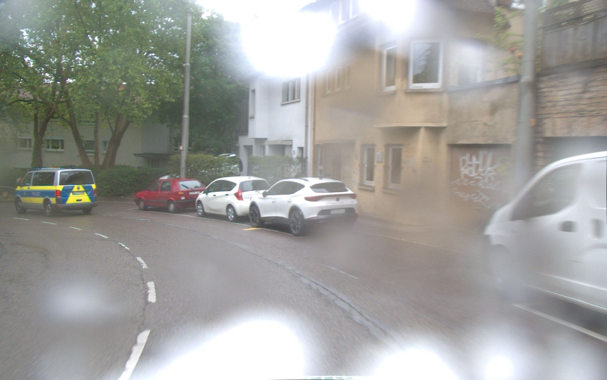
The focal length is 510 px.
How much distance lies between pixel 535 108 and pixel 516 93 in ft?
3.02

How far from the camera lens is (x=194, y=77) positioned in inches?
1277

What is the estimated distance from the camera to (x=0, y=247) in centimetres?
1384

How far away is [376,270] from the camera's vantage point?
8820 millimetres

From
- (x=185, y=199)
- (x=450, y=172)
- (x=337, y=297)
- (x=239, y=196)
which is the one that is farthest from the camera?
(x=185, y=199)

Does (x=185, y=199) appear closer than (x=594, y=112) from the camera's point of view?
No

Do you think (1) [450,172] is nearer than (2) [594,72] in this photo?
No

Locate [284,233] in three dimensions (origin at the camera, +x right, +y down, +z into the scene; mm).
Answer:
(-671, 1266, 14473)

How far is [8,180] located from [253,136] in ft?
64.7

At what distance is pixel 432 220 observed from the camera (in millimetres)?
14853

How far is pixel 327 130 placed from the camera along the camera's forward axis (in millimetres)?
20654

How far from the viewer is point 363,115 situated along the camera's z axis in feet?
58.8

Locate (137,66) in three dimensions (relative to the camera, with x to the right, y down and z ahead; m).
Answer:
(-8.44, -5.66, 25.25)

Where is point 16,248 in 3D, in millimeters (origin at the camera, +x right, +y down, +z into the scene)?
(-7573, 1524, 13264)

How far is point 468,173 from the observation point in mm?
13807

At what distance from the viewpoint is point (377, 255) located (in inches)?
412

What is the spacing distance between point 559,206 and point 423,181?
8671 mm

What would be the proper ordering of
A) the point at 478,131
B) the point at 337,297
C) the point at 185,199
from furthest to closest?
the point at 185,199
the point at 478,131
the point at 337,297

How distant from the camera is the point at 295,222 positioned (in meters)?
14.2

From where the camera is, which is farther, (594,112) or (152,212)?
(152,212)

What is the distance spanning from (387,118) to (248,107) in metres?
17.5

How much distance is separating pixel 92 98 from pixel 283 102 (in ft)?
30.5

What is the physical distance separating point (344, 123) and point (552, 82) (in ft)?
29.8
